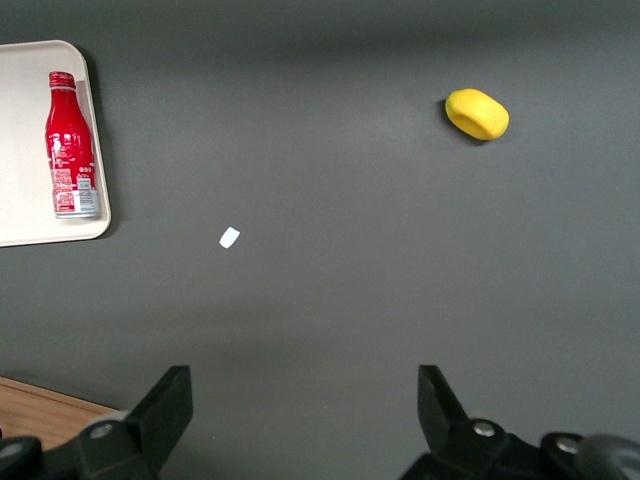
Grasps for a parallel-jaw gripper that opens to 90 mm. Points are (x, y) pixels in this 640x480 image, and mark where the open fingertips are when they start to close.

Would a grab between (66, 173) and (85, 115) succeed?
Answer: No

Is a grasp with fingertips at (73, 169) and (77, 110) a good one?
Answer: No

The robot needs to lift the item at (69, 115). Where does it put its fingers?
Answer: [[44, 149], [108, 145]]

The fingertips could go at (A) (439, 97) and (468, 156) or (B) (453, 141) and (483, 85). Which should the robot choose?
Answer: B

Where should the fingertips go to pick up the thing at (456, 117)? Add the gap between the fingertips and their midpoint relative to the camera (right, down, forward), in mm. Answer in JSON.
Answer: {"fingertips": [[461, 86], [488, 146]], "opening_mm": 88, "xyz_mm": [205, -169, 523]}

